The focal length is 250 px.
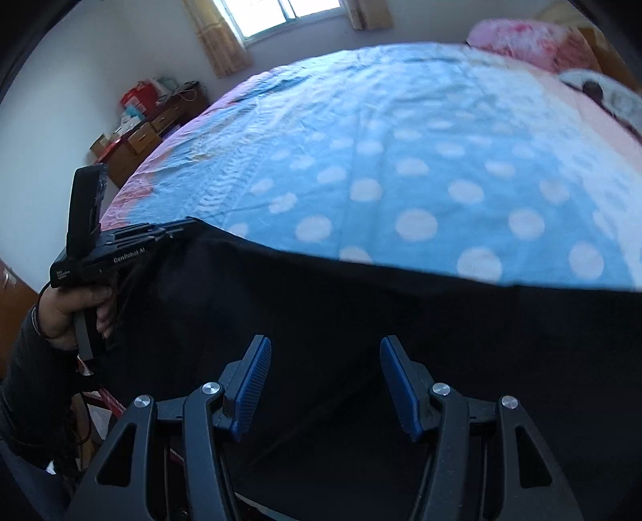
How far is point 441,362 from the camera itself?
112 millimetres

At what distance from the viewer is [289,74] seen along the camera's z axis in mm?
723

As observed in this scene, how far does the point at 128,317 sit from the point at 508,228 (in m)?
0.392

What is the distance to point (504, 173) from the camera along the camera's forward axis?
0.170m

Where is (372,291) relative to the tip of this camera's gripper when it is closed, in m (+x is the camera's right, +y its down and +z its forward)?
(0.028, -0.028, 0.014)

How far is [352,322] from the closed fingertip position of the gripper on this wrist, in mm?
22

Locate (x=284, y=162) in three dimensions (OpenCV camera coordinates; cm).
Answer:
(-5.0, -14.7, 29.3)

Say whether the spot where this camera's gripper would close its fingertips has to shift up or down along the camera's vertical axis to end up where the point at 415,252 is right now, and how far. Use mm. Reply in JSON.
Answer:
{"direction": "up", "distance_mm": 53}

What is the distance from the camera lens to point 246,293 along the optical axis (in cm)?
18.0

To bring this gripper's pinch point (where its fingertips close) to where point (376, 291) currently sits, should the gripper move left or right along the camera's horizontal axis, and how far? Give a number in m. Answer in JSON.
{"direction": "right", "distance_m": 0.030}

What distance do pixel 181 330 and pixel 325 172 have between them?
214mm

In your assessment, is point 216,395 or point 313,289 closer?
point 216,395

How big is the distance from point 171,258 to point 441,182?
0.285 metres

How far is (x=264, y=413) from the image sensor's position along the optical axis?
136 millimetres

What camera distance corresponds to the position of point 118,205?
47.0 centimetres

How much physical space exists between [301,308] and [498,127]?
327 mm

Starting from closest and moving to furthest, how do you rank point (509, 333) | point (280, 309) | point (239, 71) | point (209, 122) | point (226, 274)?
point (509, 333) < point (280, 309) < point (226, 274) < point (209, 122) < point (239, 71)

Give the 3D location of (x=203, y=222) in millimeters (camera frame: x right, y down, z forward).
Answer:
(-139, -62, 257)

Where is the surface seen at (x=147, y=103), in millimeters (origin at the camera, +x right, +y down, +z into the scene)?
(-1710, -1672, 1476)

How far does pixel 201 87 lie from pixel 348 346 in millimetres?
2831

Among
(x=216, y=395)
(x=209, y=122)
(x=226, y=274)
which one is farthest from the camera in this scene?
(x=209, y=122)

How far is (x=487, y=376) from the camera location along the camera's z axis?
9.8 cm

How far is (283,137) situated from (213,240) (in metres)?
0.225

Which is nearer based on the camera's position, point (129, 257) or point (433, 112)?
point (129, 257)

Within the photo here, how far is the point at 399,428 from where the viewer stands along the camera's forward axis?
0.107 m

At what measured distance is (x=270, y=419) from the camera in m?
0.133

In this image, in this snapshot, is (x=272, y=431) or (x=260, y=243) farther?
(x=260, y=243)
